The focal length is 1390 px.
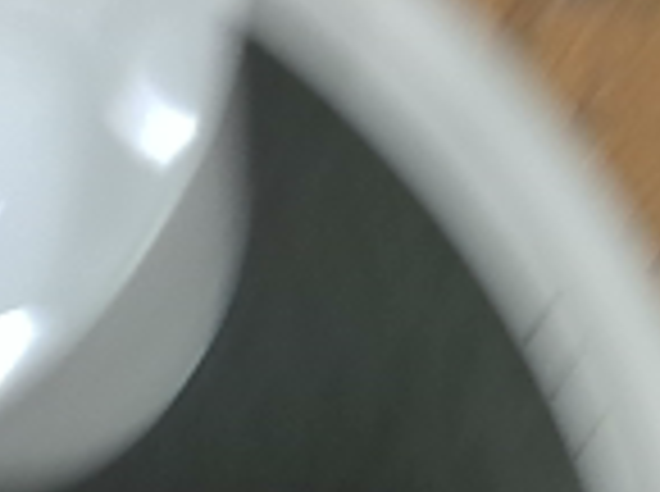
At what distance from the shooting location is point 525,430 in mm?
191

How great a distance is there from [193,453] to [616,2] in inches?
9.85

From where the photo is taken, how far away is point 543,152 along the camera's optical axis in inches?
7.50

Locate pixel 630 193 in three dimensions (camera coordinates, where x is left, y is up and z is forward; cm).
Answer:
(-8.3, 1.5, 38.4)

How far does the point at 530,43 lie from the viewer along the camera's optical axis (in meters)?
0.394

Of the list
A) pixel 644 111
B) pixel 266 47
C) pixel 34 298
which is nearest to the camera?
pixel 34 298

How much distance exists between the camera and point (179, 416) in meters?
0.192

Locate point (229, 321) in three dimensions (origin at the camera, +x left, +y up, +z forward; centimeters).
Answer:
(1.4, -1.1, 19.5)

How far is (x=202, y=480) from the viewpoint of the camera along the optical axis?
18.9 cm

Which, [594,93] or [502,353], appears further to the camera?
[594,93]

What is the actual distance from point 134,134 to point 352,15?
36 millimetres

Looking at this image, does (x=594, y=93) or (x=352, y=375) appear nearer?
(x=352, y=375)

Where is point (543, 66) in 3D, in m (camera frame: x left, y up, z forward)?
(-0.060, 0.051, 0.392)

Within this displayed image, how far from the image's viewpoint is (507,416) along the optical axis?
191 millimetres

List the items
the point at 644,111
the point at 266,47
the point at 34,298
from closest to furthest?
1. the point at 34,298
2. the point at 266,47
3. the point at 644,111

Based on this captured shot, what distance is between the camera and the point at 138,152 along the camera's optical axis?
18.5 cm

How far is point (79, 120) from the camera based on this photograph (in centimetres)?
18.5

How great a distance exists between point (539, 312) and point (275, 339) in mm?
37

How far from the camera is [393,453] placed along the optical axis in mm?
190

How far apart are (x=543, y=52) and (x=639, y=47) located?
0.027 meters

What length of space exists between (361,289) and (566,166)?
0.033 m

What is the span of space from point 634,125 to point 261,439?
22.8 cm

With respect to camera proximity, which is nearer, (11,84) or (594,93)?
(11,84)
